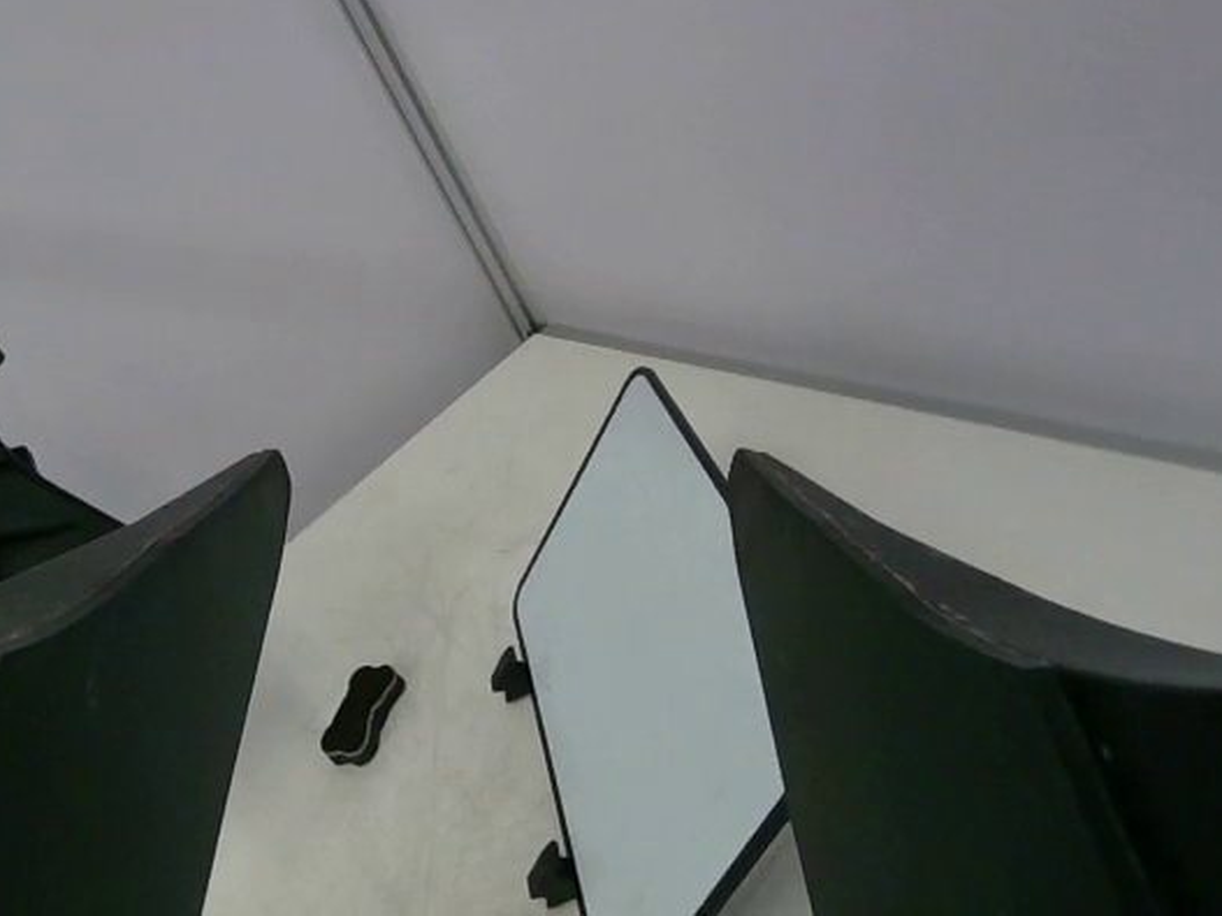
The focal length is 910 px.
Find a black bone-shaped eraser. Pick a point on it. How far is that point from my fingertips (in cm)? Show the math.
Where the fingertips would meet: pixel (504, 479), depth: about 14.9 cm
Black bone-shaped eraser: pixel (353, 736), depth: about 62.9 cm
Forward = object depth - fingertip depth = 62.9 - 14.9 = 48.0 cm
Right of the fingertips: about -11.0 cm
Down from the fingertips: about 23.7 cm
Total distance = sqrt(forward^2 + right^2 + down^2) = sqrt(48.0^2 + (-11.0)^2 + 23.7^2) = 54.7 cm
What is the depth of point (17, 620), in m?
0.079
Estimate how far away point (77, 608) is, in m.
0.083
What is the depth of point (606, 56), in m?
0.701
